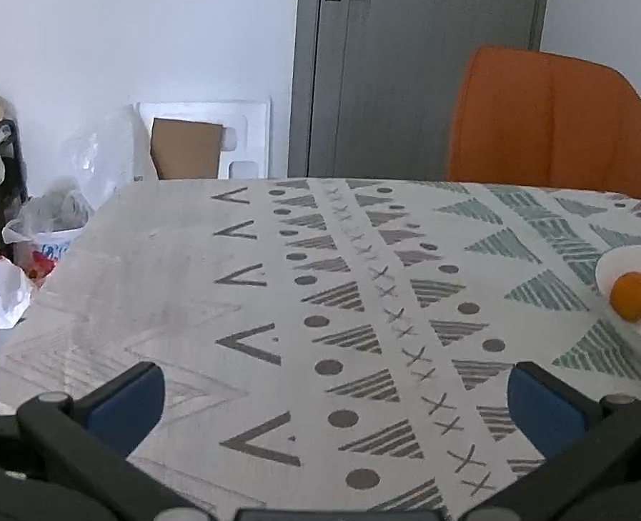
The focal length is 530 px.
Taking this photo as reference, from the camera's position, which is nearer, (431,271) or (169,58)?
(431,271)

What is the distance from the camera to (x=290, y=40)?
166.1 cm

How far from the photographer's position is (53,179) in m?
1.745

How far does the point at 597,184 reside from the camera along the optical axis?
916 mm

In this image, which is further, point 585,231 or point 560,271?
point 585,231

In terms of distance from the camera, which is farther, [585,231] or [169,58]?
[169,58]

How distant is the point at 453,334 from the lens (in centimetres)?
39.3

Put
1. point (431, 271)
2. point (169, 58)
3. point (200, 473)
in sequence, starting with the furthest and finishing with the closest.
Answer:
point (169, 58) > point (431, 271) > point (200, 473)

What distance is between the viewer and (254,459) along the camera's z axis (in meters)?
0.281

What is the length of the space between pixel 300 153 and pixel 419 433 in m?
1.624

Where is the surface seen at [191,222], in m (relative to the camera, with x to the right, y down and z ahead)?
(-0.129, -0.037, 0.521)

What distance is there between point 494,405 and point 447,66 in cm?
165.2

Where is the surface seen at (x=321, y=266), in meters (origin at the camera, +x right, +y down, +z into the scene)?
(0.001, 0.005, 0.453)

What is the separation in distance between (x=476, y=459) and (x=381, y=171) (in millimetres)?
1687

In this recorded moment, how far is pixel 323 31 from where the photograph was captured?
1.647 m

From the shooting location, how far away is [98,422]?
0.337 ft

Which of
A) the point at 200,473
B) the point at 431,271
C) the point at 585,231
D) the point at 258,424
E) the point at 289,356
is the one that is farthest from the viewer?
the point at 585,231

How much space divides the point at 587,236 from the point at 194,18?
4.840ft

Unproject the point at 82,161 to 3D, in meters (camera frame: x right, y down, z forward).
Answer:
(-0.774, -0.313, 1.584)

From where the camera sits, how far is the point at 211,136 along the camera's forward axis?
5.700 ft

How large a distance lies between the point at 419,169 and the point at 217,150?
0.733m

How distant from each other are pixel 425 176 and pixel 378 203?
141.7cm

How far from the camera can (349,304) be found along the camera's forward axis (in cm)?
41.3
